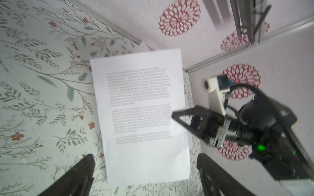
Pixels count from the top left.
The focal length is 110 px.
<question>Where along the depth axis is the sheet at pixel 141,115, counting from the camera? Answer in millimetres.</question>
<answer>About 266 millimetres.</answer>
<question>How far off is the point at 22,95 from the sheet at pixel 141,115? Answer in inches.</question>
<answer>Roughly 9.4 inches in a straight line.</answer>
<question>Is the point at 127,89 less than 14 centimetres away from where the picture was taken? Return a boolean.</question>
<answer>False</answer>
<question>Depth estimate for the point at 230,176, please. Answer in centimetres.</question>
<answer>It's 6.7 centimetres away.</answer>
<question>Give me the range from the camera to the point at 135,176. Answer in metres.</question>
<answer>Around 0.280 metres.</answer>
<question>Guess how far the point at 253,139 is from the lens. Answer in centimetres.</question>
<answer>I'd estimate 25.0 centimetres.</answer>
